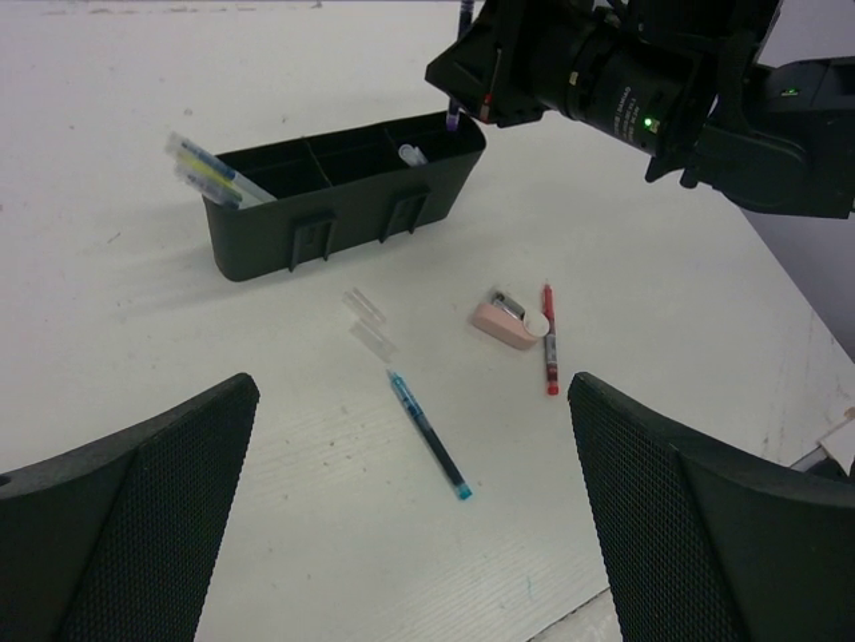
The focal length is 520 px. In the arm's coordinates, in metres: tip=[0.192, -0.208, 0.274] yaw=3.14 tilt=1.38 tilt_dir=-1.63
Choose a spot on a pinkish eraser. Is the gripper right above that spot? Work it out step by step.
Pinkish eraser: at (490, 320)
Where the gripper would land: (316, 541)
Offset right in the picture ≈ 0.132 m
Offset up in the picture ≈ 0.186 m
Picture right, in the arm's axes = (cos(yaw), sin(yaw)) = (cos(3.14), sin(3.14)) = (-1.000, 0.002)
Picture up, in the arm's axes = (-sin(yaw), cos(yaw)) = (-0.002, -1.000)
Move = offset right · picture right + offset up · picture up = 0.132 · (-1.000, 0.002) + 0.186 · (-0.002, -1.000) = (-0.132, -0.186) m
Goal = tip + move = (0.192, -0.208) + (-0.132, -0.186) = (0.060, -0.394) m
Length of the move = √((-0.132)² + (-0.186)²) = 0.228 m
Lined up (within 0.02 m)? 0.228 ≥ 0.02, so no
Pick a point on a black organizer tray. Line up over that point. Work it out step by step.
Black organizer tray: at (342, 186)
Where the gripper would land: (316, 541)
Offset right in the picture ≈ -0.016 m (measured in the arm's xy plane; from this camera angle, the point appears right of the landing spot)
Offset up in the picture ≈ 0.232 m
Picture right, in the arm's axes = (cos(yaw), sin(yaw)) = (cos(3.14), sin(3.14)) = (-1.000, 0.002)
Picture up, in the arm's axes = (-sin(yaw), cos(yaw)) = (-0.002, -1.000)
Move = offset right · picture right + offset up · picture up = -0.016 · (-1.000, 0.002) + 0.232 · (-0.002, -1.000) = (0.016, -0.232) m
Goal = tip + move = (0.192, -0.208) + (0.016, -0.232) = (0.208, -0.440) m
Length of the move = √(0.016² + (-0.232)²) = 0.233 m
Already lined up (within 0.02 m)? 0.233 ≥ 0.02, so no
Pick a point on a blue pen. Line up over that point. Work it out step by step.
Blue pen: at (398, 387)
Where the gripper would land: (316, 541)
Offset right in the picture ≈ 0.054 m
Offset up in the picture ≈ 0.121 m
Picture right, in the arm's axes = (cos(yaw), sin(yaw)) = (cos(3.14), sin(3.14)) = (-1.000, 0.002)
Picture up, in the arm's axes = (-sin(yaw), cos(yaw)) = (-0.002, -1.000)
Move = offset right · picture right + offset up · picture up = 0.054 · (-1.000, 0.002) + 0.121 · (-0.002, -1.000) = (-0.054, -0.121) m
Goal = tip + move = (0.192, -0.208) + (-0.054, -0.121) = (0.138, -0.329) m
Length of the move = √((-0.054)² + (-0.121)²) = 0.133 m
Already lined up (within 0.02 m)? 0.133 ≥ 0.02, so no
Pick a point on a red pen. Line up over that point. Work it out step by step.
Red pen: at (548, 290)
Where the gripper would land: (316, 541)
Offset right in the picture ≈ 0.203 m
Offset up in the picture ≈ 0.240 m
Picture right, in the arm's axes = (cos(yaw), sin(yaw)) = (cos(3.14), sin(3.14)) = (-1.000, 0.002)
Picture up, in the arm's axes = (-sin(yaw), cos(yaw)) = (-0.002, -1.000)
Move = offset right · picture right + offset up · picture up = 0.203 · (-1.000, 0.002) + 0.240 · (-0.002, -1.000) = (-0.203, -0.240) m
Goal = tip + move = (0.192, -0.208) + (-0.203, -0.240) = (-0.011, -0.448) m
Length of the move = √((-0.203)² + (-0.240)²) = 0.314 m
Already lined up (within 0.02 m)? 0.314 ≥ 0.02, so no
